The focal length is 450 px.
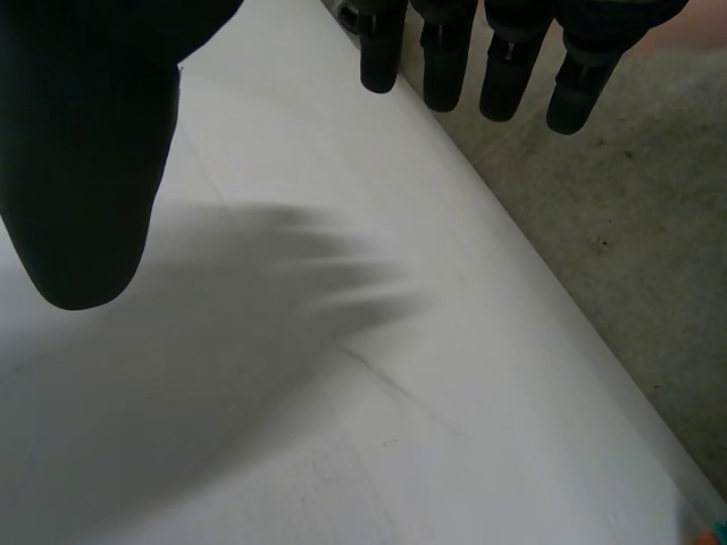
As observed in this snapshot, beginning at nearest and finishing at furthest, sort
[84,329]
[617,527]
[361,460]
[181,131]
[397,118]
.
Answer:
[84,329], [361,460], [181,131], [617,527], [397,118]

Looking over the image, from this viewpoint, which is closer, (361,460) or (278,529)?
(278,529)

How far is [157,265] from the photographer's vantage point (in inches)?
6.11

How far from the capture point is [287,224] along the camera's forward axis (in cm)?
22.6

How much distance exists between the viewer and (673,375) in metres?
0.562

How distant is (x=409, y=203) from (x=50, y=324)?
283mm

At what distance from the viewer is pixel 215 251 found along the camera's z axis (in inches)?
7.05

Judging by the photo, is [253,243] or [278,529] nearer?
[278,529]

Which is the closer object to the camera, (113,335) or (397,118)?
(113,335)

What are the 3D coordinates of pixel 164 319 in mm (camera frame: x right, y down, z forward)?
(-63, 16, 144)

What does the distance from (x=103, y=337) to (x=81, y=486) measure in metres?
0.040

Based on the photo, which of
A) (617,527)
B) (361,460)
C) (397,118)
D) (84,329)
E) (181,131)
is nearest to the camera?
(84,329)

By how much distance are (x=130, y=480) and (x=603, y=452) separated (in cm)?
34.6

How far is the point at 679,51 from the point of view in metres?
0.543

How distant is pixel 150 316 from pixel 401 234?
0.203 meters

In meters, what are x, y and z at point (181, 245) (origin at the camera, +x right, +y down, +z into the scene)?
(-0.067, -0.009, 0.169)

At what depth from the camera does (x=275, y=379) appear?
0.161 metres

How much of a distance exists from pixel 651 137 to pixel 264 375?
0.607 m

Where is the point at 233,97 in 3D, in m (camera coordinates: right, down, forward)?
(-0.075, -0.103, 0.267)

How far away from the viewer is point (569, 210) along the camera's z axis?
620 millimetres

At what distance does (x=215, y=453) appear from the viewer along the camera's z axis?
5.08 inches

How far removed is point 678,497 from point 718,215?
330mm

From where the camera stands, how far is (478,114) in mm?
685
